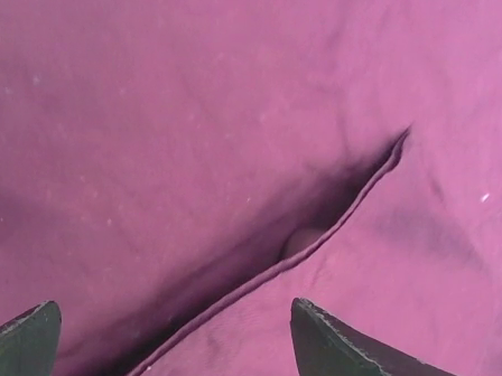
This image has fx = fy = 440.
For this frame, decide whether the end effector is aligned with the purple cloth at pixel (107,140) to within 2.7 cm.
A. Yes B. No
B
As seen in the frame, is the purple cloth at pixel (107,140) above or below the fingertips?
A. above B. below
A
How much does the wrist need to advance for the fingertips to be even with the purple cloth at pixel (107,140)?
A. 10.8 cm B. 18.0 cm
A
